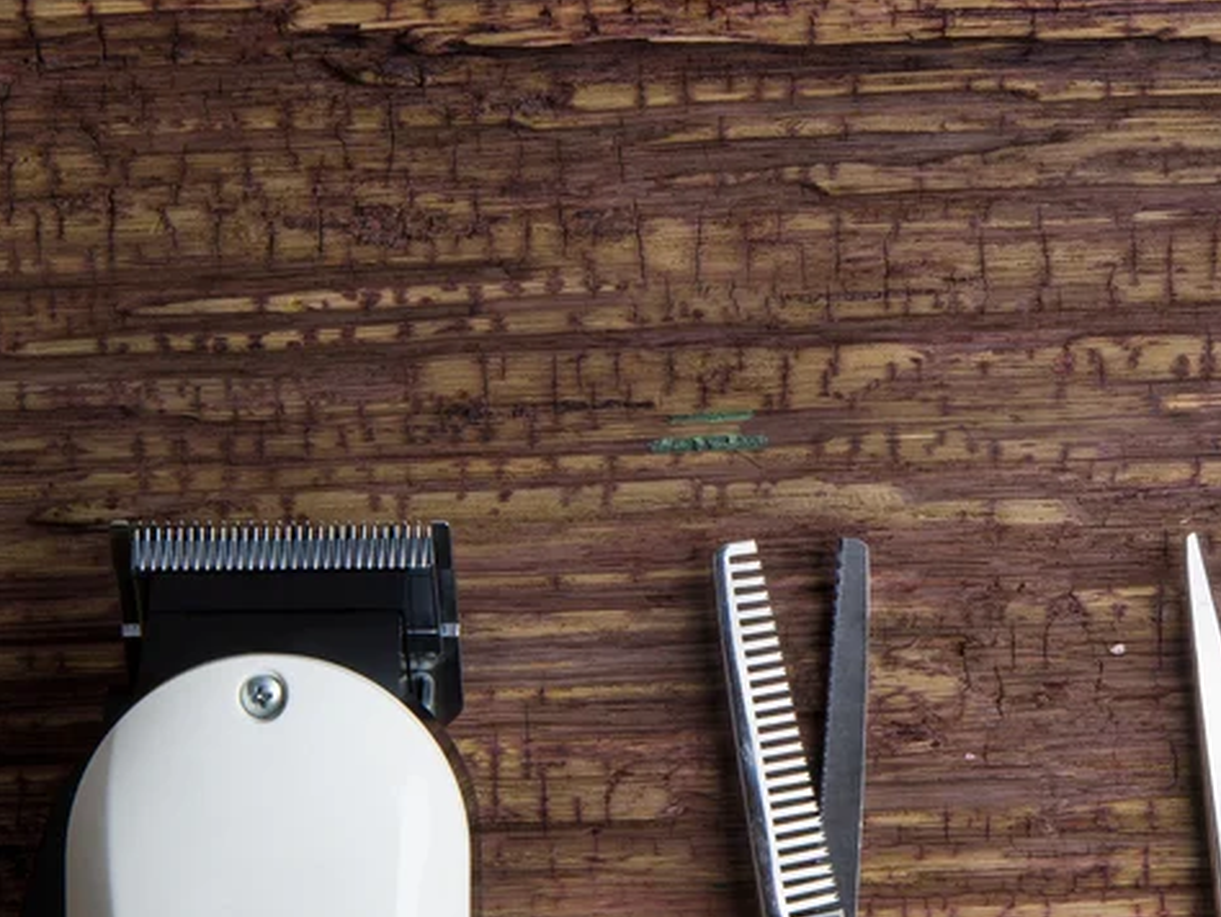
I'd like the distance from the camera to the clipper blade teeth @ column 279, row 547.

35.3 cm, roughly.

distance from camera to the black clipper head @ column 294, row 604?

I'd say 34.9 cm.

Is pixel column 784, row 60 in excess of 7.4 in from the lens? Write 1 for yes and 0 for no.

1

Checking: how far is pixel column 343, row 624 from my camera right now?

Roughly 34.8 cm from the viewpoint.

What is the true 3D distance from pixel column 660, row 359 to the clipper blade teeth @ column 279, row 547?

That's roughly 6.3 cm.

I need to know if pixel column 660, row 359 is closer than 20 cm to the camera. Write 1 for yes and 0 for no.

0

